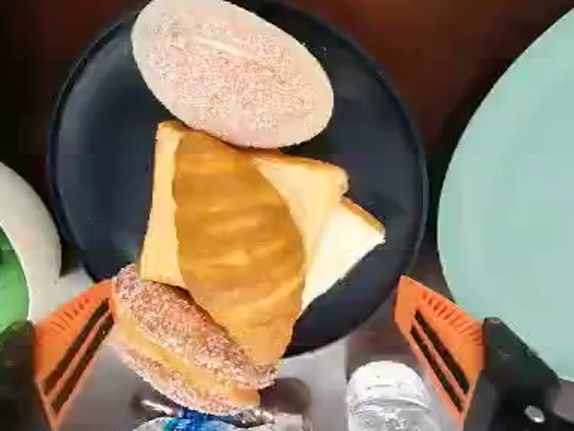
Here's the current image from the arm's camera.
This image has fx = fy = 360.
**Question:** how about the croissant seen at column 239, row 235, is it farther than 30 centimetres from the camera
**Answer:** Nope

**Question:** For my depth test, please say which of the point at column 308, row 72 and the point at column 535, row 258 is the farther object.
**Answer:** The point at column 535, row 258

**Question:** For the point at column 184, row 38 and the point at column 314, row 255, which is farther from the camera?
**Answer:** The point at column 314, row 255

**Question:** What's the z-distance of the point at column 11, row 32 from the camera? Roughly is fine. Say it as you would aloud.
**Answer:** Twenty-two centimetres

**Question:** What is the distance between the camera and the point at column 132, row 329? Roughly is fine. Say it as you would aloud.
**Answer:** Twenty-three centimetres

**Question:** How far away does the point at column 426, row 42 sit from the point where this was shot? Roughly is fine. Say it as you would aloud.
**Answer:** Twenty centimetres

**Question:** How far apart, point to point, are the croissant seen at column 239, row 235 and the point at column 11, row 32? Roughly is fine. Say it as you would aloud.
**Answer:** Twenty-one centimetres

